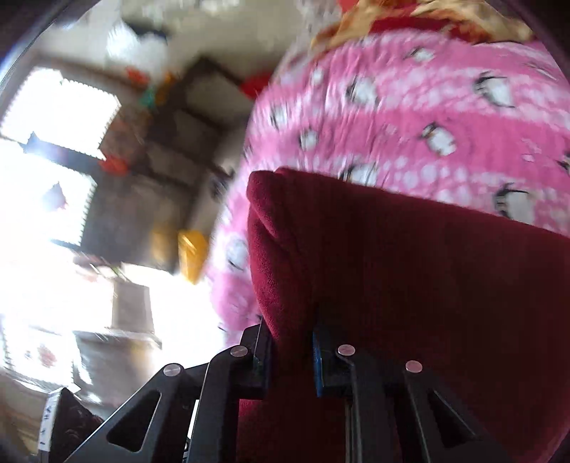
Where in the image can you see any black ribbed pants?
not in view

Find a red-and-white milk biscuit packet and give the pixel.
red-and-white milk biscuit packet not visible

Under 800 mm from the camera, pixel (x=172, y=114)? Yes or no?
no

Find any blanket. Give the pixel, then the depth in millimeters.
(x=427, y=117), 183 mm

